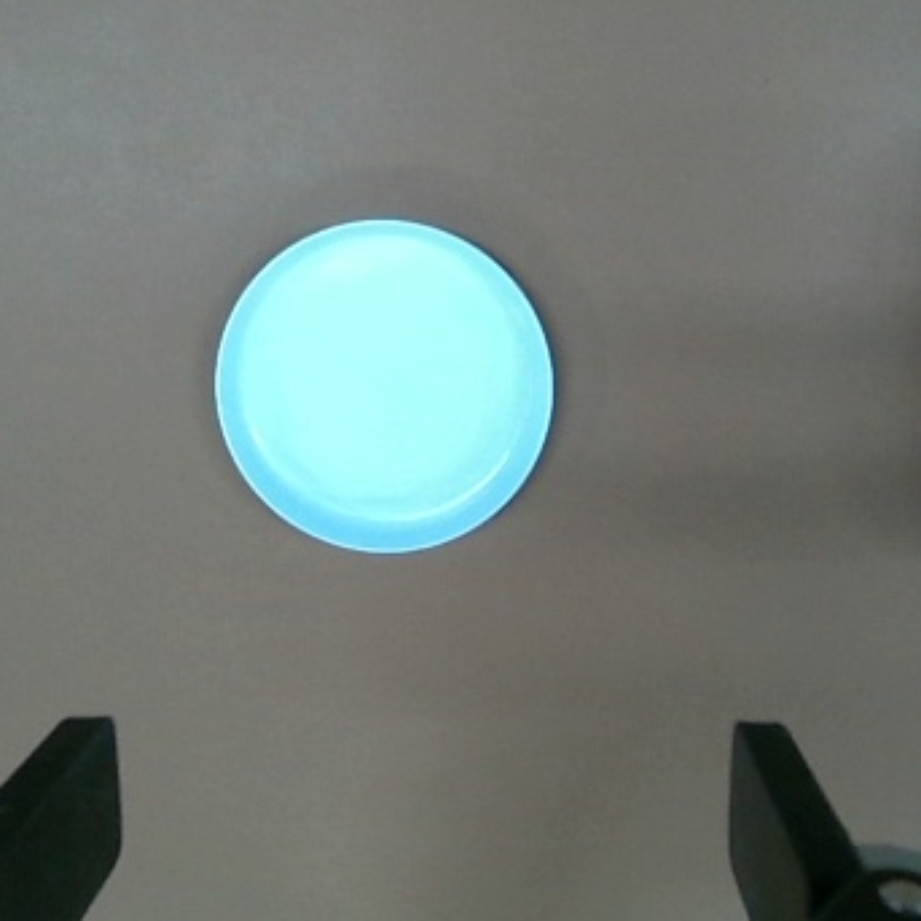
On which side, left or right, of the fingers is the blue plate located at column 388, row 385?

It's left for the blue plate.

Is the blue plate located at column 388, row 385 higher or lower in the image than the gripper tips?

In the image, the blue plate located at column 388, row 385 appears higher than the gripper tips.

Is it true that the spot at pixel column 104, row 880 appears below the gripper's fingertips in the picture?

Yes.

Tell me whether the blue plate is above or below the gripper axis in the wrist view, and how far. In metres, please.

Should be 0.026m up.

